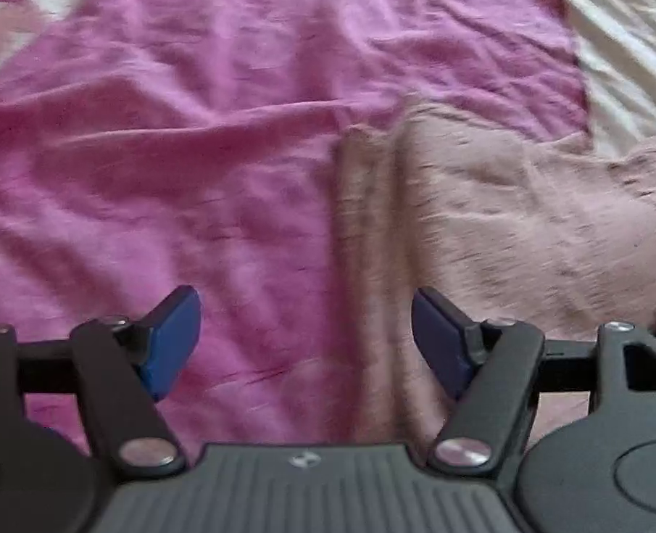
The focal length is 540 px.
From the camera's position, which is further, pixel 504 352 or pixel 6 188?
pixel 6 188

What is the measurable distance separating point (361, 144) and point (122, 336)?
0.208m

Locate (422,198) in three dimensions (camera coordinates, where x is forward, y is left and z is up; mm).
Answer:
(257, -46, 32)

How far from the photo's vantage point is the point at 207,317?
22.7 cm

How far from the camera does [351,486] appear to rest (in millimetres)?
60

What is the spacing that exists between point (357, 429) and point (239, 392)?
48 mm

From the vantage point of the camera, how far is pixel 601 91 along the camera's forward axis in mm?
424

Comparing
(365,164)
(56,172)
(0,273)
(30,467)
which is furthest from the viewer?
(365,164)

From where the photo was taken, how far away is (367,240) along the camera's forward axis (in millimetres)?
256

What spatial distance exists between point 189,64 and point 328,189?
0.119 metres

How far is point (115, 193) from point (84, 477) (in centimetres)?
21.5

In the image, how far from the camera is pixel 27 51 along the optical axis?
0.893 feet

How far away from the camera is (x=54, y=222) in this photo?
8.87 inches

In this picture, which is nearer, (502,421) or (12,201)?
(502,421)

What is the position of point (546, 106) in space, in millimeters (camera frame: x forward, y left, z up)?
(388, -174, 120)

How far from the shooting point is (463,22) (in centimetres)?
42.5

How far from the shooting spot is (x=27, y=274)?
0.210 m

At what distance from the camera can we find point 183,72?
0.298 m

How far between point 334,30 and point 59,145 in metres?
0.201

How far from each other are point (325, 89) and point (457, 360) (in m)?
0.250

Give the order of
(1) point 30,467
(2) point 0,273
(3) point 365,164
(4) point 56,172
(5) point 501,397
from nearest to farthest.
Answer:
(1) point 30,467 < (5) point 501,397 < (2) point 0,273 < (4) point 56,172 < (3) point 365,164

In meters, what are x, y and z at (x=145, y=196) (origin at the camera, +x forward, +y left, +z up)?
(0.253, 0.090, 0.033)

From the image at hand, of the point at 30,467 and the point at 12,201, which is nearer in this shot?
the point at 30,467
